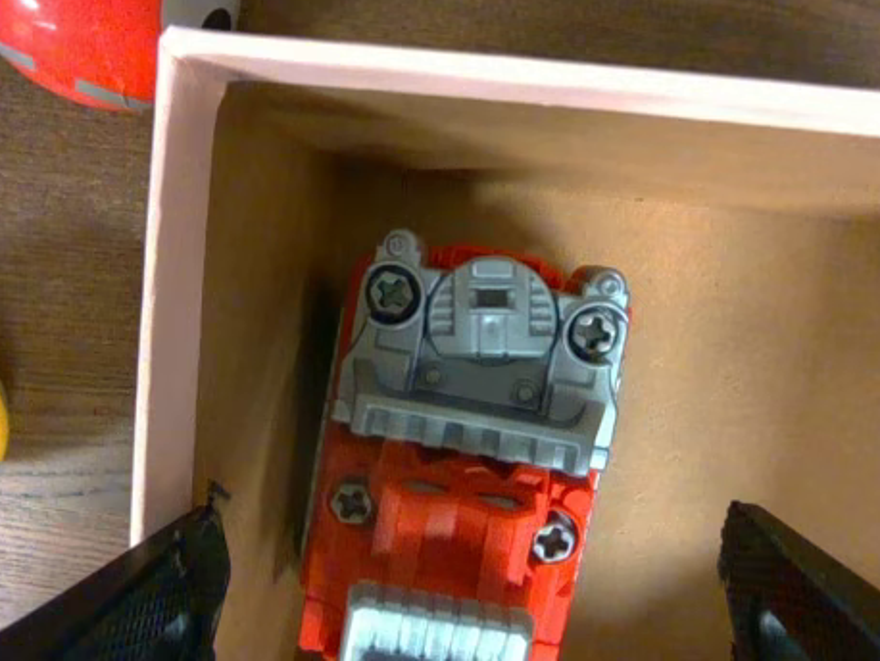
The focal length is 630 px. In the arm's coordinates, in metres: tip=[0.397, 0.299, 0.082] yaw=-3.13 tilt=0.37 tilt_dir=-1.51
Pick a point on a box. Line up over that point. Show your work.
Box: at (875, 440)
Spot straight below the gripper: (459, 486)
Error right in the picture ≈ 0.121 m
Error up in the picture ≈ -0.007 m (as if seen from straight overhead; perspective puts the point's pixel above the landing spot)
Picture right, in the arm's axes = (cos(yaw), sin(yaw)) = (cos(-3.13), sin(-3.13)) = (-1.000, -0.012)
Picture up, in the arm's axes = (-sin(yaw), cos(yaw)) = (0.012, -1.000)
Move = error right × picture right + error up × picture up = 0.121 × (-1.000, -0.012) + (-0.007) × (0.012, -1.000) = (-0.121, 0.006) m
New position = tip + move = (0.397, 0.299) + (-0.121, 0.006) = (0.276, 0.305) m
Length of the move = √((-0.121)² + 0.006²) = 0.121 m
Already lined up (within 0.02 m)? 0.121 ≥ 0.02, so no
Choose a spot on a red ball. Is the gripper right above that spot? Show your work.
Red ball: at (72, 24)
Spot straight below the gripper: (459, 486)
Error right in the picture ≈ -0.085 m
Error up in the picture ≈ 0.094 m
Picture right, in the arm's axes = (cos(yaw), sin(yaw)) = (cos(-3.13), sin(-3.13)) = (-1.000, -0.012)
Picture up, in the arm's axes = (-sin(yaw), cos(yaw)) = (0.012, -1.000)
Move = error right × picture right + error up × picture up = -0.085 × (-1.000, -0.012) + 0.094 × (0.012, -1.000) = (0.086, -0.093) m
New position = tip + move = (0.397, 0.299) + (0.086, -0.093) = (0.483, 0.206) m
Length of the move = √(0.086² + (-0.093)²) = 0.127 m
Lined up (within 0.02 m)? 0.127 ≥ 0.02, so no
